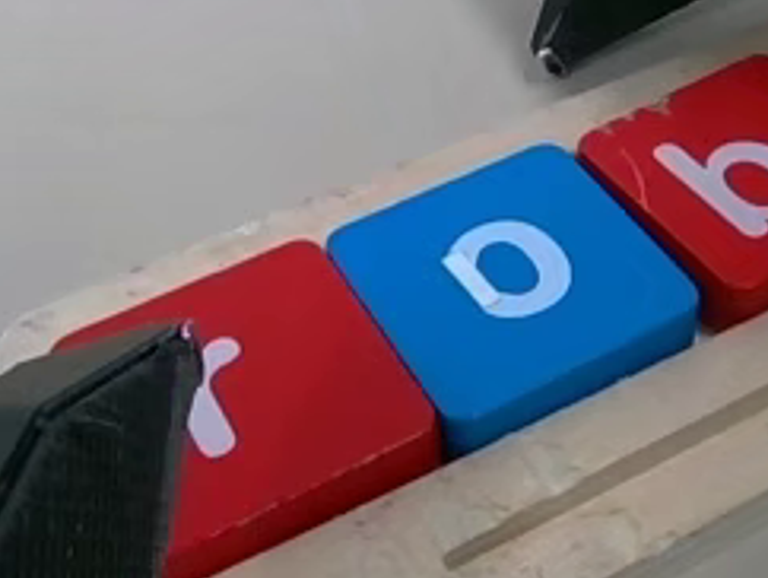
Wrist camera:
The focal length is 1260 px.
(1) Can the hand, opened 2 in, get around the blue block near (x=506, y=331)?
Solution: yes
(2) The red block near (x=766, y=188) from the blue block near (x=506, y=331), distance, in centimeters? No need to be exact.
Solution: approximately 4 cm
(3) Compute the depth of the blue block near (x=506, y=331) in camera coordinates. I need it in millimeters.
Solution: approximately 136 mm
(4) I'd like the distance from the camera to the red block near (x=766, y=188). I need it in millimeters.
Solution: approximately 150 mm
